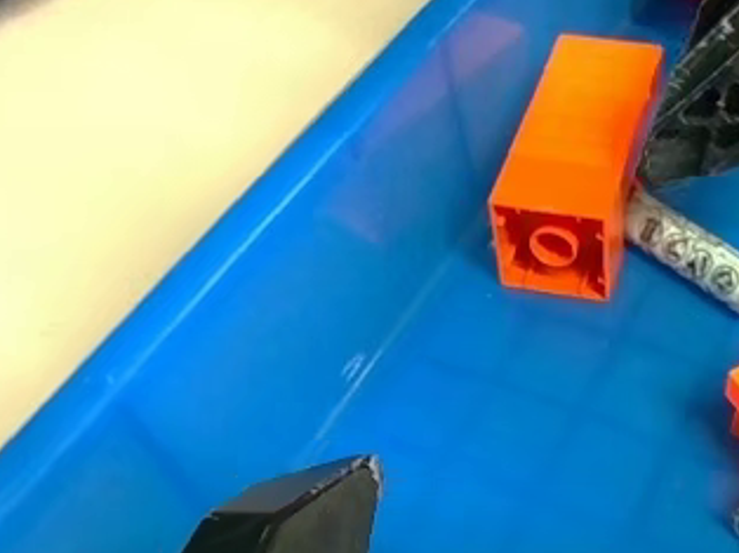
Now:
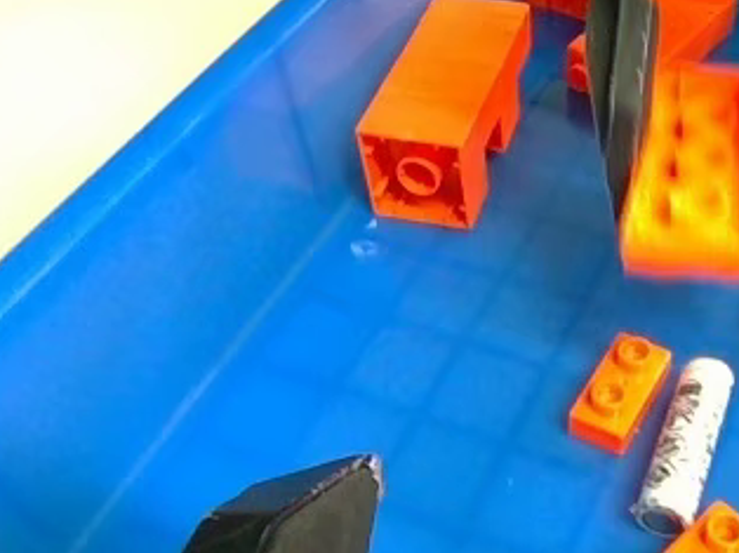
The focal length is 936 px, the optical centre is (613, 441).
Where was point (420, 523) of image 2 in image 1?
[584, 526]
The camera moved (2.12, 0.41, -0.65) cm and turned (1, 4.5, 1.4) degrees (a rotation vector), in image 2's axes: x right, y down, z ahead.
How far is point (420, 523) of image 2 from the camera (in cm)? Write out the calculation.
In image 1: (584, 526)
Lens distortion: small
Without the rotation = (584, 526) rotated by (-1, -4.5, -1.4) degrees = (512, 545)
Parallax in x = 512 - 420 = 92 px
Pixels from centre = 512 - 613 = -101 px
Depth = (focal length * move right - pixels from centre * move ahead) / parallax = (936 * 2.12 - (-101) * (-0.65)) / 92 = (1984.32 - 65.65) / 92 = 1918.67 / 92 = 20.9 cm
